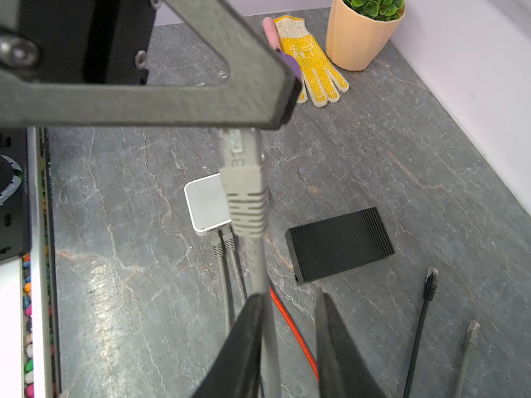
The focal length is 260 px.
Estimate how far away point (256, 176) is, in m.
0.072
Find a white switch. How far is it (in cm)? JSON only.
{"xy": [207, 203], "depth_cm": 34.8}
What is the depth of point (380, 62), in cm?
59.3
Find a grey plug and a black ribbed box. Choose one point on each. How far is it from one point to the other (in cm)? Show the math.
Grey plug: at (240, 167), depth ≈ 7.2 cm
Black ribbed box: at (340, 245), depth ≈ 35.0 cm
Difference in the image plane ≈ 13.4 cm
Depth difference = 35.0 - 7.2 = 27.8 cm
Total distance = √(difference in the image plane² + depth difference²) = √(13.4² + 27.8²) = 30.9 cm
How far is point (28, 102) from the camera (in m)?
0.061
